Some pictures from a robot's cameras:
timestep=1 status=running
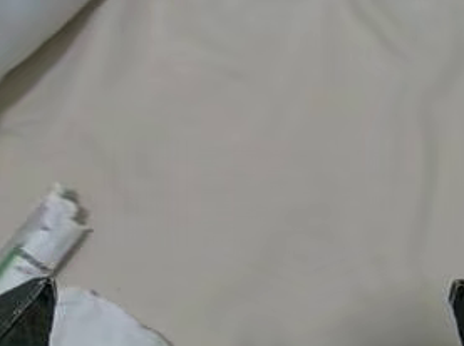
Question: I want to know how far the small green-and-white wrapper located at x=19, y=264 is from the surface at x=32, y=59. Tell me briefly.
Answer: Approximately 14.9 cm.

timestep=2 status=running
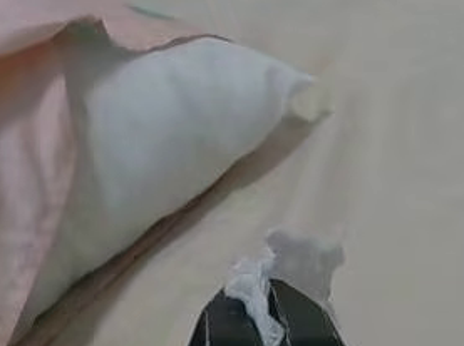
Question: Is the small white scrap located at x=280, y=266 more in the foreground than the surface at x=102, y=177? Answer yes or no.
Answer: yes

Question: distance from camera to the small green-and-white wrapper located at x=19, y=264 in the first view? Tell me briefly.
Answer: Depth: 36.5 cm.

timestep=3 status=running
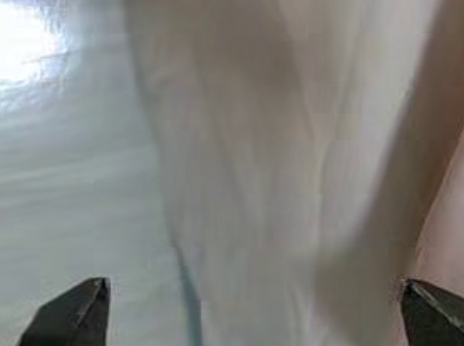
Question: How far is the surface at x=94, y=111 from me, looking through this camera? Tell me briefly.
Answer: Maybe 61.5 cm.

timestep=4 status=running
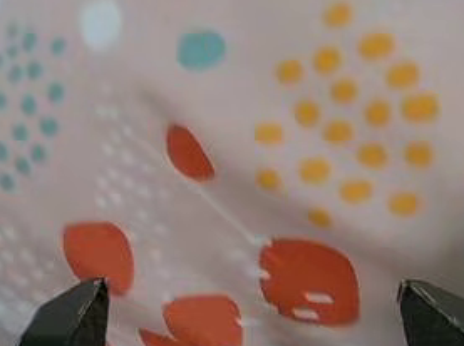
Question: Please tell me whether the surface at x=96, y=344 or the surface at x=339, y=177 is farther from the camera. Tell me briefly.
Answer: the surface at x=339, y=177

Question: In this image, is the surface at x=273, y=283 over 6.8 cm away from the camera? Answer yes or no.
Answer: yes

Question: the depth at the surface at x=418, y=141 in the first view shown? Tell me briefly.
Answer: Approximately 38.4 cm.

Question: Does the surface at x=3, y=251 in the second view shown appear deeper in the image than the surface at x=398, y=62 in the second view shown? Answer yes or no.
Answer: no

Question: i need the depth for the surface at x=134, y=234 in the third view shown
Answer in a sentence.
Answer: I'd say 65.0 cm.

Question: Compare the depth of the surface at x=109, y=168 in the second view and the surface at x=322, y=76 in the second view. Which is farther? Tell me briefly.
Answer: Probably the surface at x=322, y=76 in the second view.

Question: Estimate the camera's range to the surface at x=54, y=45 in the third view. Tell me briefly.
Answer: 59.4 cm or so.

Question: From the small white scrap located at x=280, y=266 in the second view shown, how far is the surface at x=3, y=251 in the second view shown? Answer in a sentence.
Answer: That's roughly 25.6 cm.

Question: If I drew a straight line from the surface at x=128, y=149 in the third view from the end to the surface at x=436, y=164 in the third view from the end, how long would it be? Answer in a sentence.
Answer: I get 17.2 cm.

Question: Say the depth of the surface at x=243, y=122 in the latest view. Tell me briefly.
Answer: 14.6 cm from the camera.

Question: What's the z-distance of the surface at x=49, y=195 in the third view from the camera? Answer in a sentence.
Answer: It's roughly 61.1 cm from the lens.

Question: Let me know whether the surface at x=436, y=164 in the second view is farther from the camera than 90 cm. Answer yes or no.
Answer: no

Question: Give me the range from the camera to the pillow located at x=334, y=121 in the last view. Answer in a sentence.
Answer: Its depth is about 13.9 cm.

